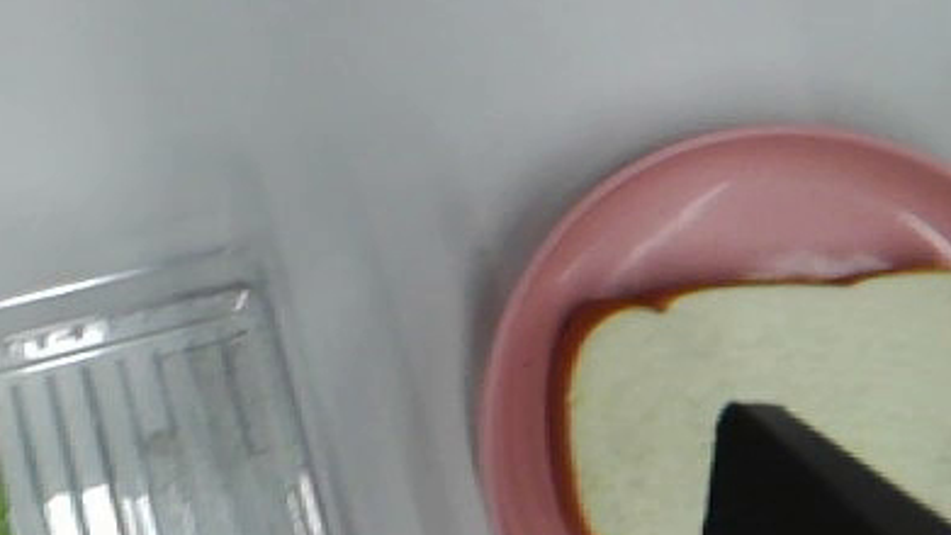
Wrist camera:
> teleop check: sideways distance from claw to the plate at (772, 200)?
Right 14 centimetres
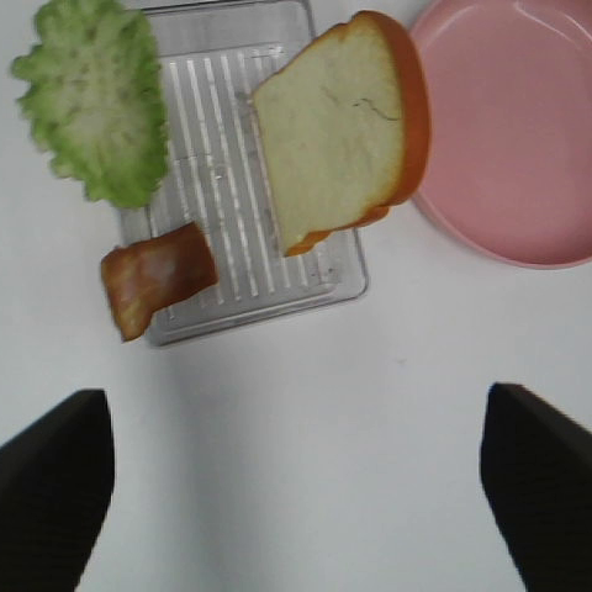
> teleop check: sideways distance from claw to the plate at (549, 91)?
Right 19 centimetres
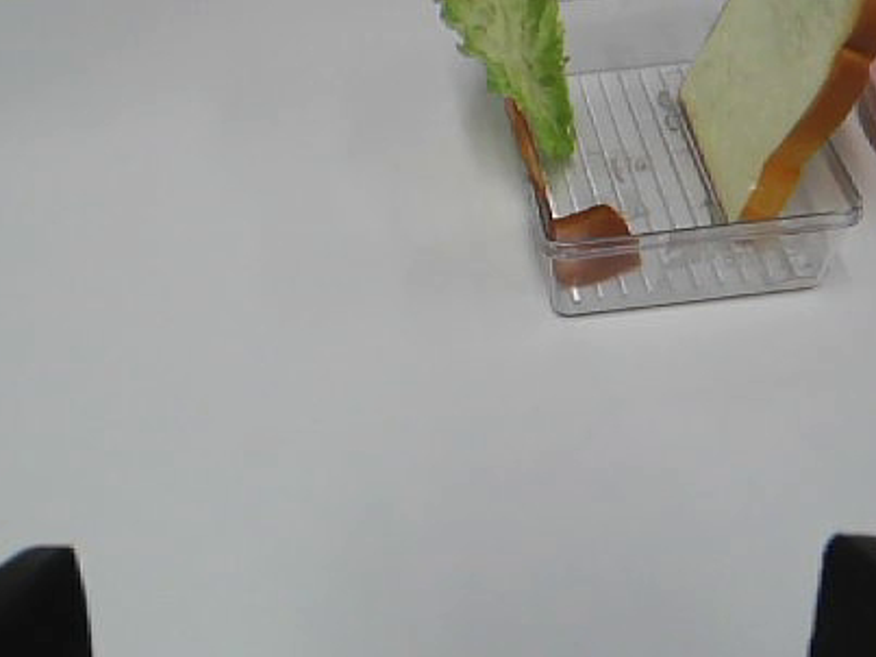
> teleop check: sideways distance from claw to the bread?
Right 15 centimetres
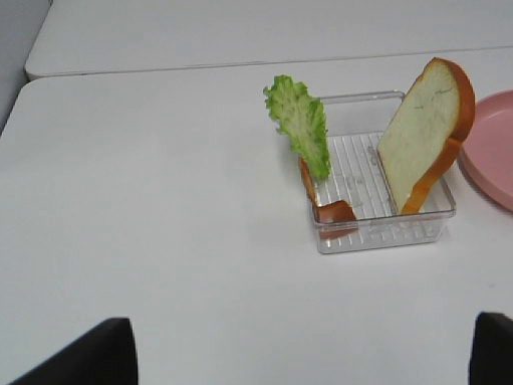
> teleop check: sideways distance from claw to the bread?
Right 12 centimetres
